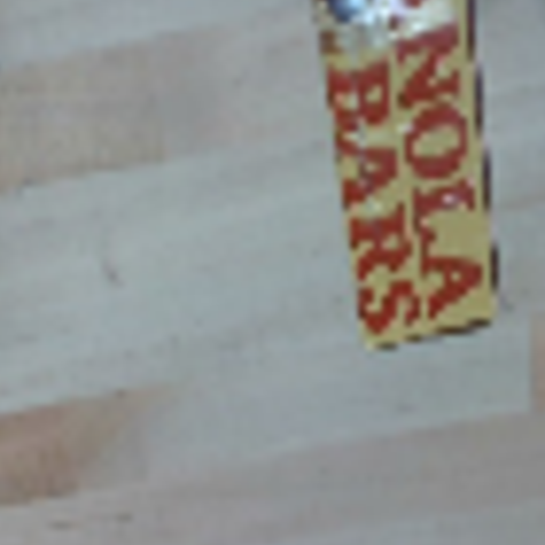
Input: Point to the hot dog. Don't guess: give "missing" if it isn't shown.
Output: missing
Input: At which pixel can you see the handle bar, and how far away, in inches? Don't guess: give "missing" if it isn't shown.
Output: missing
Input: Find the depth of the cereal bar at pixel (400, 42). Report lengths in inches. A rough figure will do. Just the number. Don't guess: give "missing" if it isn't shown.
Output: 9
